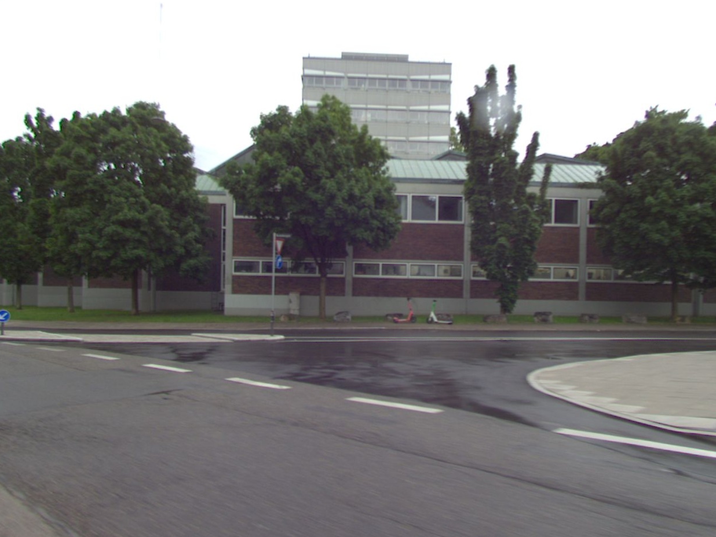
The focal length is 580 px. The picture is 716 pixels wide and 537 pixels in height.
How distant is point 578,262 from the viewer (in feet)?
115

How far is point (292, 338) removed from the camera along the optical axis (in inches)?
1021

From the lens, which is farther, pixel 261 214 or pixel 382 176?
pixel 382 176

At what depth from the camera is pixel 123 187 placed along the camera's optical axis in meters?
36.1

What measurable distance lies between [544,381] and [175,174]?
26.7 m

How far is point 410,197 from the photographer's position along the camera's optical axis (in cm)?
3467

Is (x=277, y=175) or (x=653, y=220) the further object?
(x=653, y=220)

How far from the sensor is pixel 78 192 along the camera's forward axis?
105 ft

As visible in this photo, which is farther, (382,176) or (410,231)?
(410,231)

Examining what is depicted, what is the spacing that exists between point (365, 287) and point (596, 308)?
1410 centimetres

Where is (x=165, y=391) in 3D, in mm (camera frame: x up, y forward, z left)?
(-2249, 10882, 3625)

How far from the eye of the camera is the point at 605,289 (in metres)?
35.0

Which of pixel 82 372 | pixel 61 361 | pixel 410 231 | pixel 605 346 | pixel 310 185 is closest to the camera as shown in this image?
pixel 82 372

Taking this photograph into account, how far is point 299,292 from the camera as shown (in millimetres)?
34223

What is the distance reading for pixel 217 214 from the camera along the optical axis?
41256mm

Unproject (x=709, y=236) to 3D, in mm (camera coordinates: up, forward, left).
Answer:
(1496, 27109, -16592)

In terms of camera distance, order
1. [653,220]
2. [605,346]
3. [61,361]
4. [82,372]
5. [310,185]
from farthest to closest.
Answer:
[310,185]
[653,220]
[605,346]
[61,361]
[82,372]

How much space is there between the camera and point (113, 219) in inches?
1211

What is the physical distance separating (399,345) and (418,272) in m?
21.0

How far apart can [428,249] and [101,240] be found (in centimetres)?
1828

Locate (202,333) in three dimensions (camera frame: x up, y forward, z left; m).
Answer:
(-3.03, 27.70, 7.43)

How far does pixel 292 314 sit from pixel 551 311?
15.6 meters

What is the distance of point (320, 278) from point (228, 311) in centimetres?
570
